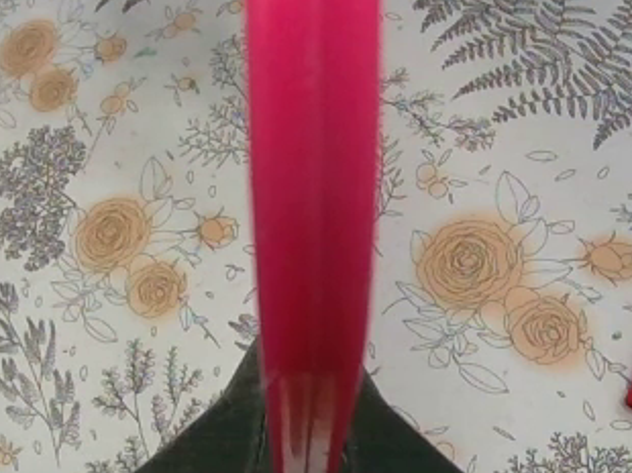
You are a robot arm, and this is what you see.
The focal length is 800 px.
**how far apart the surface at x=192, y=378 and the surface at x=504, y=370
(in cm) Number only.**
13.0

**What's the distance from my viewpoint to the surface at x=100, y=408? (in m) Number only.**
0.347

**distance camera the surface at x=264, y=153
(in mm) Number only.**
57

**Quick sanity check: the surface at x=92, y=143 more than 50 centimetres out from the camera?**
no

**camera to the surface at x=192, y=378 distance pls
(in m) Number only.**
0.341

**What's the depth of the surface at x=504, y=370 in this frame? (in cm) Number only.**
30.7

